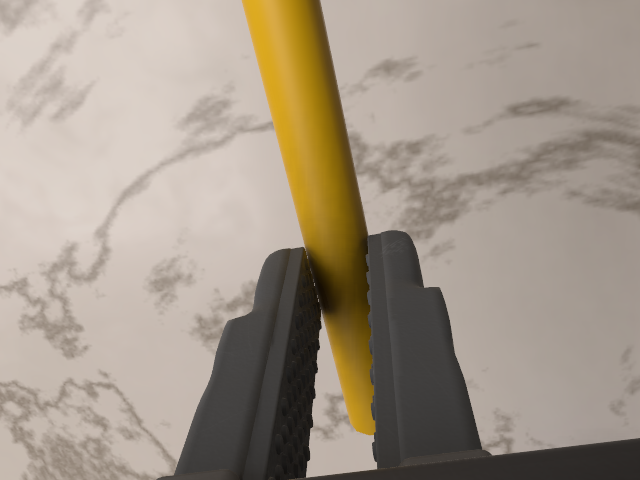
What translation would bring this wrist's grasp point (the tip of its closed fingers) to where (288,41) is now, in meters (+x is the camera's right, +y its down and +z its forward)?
(-0.012, -0.049, -0.029)

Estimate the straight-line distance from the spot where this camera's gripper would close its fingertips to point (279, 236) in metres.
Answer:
0.177

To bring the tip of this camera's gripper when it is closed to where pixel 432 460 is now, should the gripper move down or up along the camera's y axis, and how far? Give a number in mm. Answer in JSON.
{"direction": "down", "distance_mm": 20}

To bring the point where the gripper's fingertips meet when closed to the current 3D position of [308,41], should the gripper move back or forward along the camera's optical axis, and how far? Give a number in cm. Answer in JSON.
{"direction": "back", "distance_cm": 2.8}

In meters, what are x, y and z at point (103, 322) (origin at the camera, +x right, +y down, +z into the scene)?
(-0.127, 0.048, 0.356)

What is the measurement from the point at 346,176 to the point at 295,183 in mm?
12

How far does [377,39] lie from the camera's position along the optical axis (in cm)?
28.0

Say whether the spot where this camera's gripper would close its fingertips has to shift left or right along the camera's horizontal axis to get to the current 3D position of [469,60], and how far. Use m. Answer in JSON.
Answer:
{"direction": "right", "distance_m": 0.064}

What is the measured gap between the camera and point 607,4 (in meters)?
0.270

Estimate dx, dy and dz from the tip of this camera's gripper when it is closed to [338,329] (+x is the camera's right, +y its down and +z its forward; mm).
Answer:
(-1, 14, 2)

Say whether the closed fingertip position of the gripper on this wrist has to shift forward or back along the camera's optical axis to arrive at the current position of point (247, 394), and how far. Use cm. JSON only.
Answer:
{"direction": "back", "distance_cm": 5.3}

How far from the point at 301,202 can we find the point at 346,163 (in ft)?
0.045

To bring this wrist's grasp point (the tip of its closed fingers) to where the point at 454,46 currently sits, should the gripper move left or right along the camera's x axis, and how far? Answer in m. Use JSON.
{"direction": "right", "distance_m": 0.056}

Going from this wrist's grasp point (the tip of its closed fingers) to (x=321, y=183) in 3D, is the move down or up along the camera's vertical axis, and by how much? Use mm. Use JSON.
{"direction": "up", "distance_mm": 21}

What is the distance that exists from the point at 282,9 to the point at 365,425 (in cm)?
10.9

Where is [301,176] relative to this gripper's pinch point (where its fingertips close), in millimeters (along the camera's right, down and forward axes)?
(-10, -23, -16)

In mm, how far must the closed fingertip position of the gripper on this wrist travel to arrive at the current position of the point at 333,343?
19

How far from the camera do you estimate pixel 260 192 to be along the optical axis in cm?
31.6

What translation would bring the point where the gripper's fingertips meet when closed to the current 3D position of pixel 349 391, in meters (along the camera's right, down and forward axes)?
(0.002, 0.032, 0.011)

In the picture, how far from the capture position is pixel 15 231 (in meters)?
0.332
